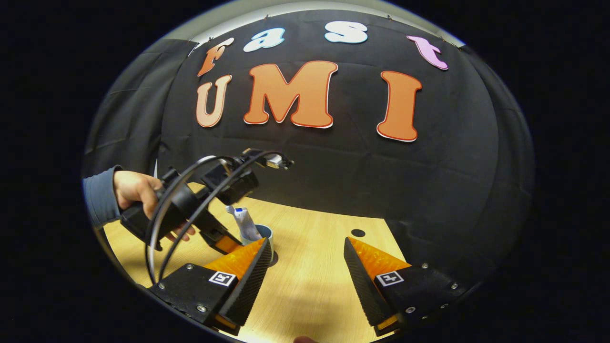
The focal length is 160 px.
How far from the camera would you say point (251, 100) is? 21 in.
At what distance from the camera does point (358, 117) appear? 18 in.
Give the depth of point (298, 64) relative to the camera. 17 in.
